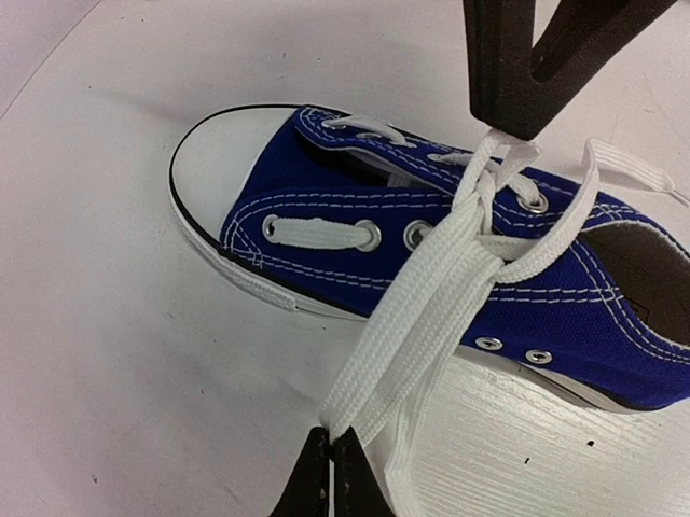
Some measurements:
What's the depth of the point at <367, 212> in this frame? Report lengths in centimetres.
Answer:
About 10.9cm.
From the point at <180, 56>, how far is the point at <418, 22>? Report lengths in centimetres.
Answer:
About 17.5cm.
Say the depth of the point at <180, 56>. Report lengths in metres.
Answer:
About 0.235m.
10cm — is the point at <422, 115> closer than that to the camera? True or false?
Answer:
False.
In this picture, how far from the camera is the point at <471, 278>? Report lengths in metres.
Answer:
About 0.081m.
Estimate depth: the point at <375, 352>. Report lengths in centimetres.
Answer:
About 8.1cm.
